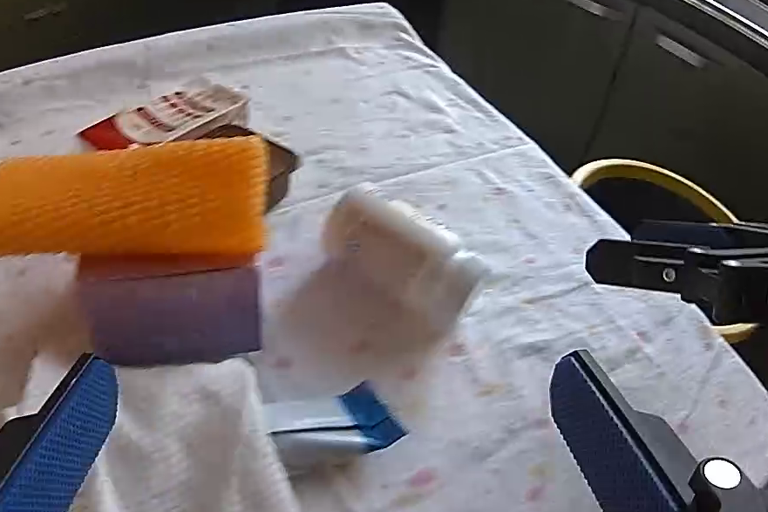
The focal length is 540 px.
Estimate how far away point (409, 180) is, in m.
0.369
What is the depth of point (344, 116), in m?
0.423
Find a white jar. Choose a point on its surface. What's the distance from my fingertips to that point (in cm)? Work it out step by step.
Where the fingertips would meet: pixel (326, 353), depth ≈ 13.1 cm
White jar: pixel (407, 255), depth ≈ 26.1 cm
Forward = object depth - fingertip depth = 26.1 - 13.1 = 13.0 cm
Right of the fingertips ≈ 4.0 cm
Down from the fingertips ≈ -1.4 cm
Total distance = √(forward² + right² + down²) = √(13.0² + 4.0² + (-1.4)²) = 13.7 cm
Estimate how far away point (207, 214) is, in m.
0.210
